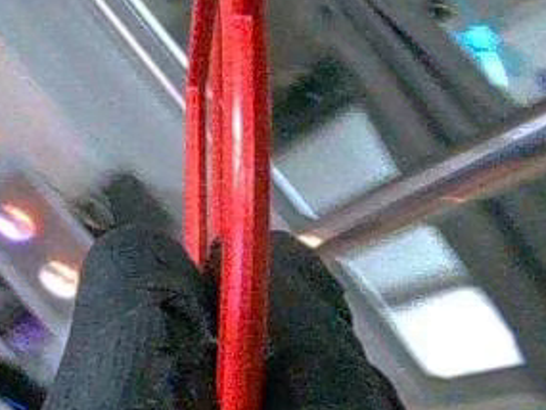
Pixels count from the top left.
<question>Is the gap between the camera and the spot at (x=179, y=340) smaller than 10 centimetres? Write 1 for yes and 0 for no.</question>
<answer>1</answer>
